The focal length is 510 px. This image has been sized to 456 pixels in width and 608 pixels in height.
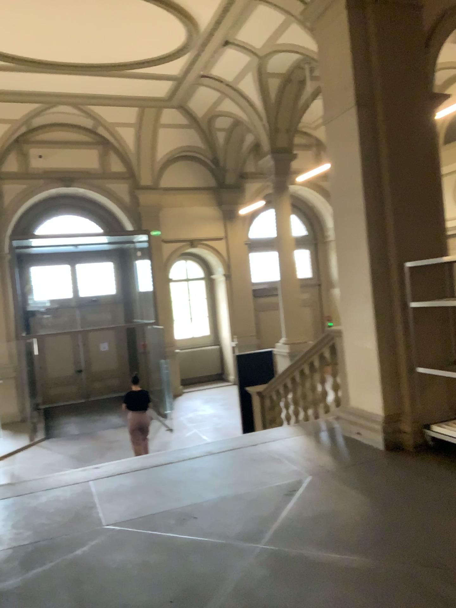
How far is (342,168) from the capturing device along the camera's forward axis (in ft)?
15.8

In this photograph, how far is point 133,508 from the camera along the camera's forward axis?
147 inches

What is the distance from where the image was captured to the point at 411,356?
15.4ft

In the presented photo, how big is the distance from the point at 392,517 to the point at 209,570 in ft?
4.03

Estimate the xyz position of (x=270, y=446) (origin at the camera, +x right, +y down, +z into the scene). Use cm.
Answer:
(40, 138, 493)

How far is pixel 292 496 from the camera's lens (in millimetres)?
3717

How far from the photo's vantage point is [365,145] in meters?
4.69

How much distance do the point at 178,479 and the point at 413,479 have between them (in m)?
1.85

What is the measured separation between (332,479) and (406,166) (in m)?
2.78

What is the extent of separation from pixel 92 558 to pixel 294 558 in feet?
3.96

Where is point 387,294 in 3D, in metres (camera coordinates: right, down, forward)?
(1.43, -0.07, 4.66)

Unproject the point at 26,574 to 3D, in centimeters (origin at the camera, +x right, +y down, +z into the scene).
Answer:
(-117, 157, 295)

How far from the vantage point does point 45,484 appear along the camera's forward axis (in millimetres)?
4430

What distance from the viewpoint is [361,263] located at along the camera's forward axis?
16.0ft

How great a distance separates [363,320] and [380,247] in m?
0.77

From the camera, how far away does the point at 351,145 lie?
473cm

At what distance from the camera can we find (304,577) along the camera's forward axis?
2.68 m
